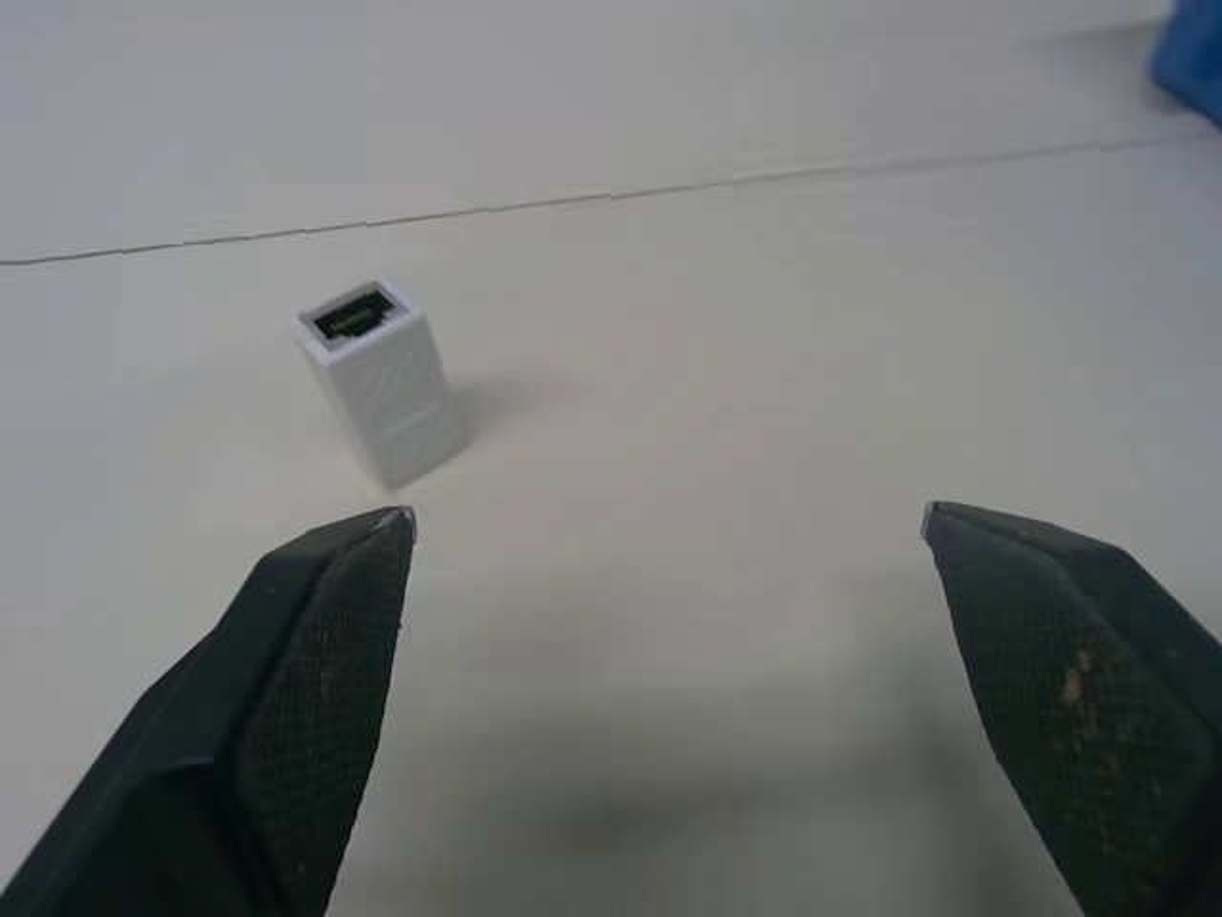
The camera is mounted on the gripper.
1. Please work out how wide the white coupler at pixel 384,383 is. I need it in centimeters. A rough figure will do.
about 2cm
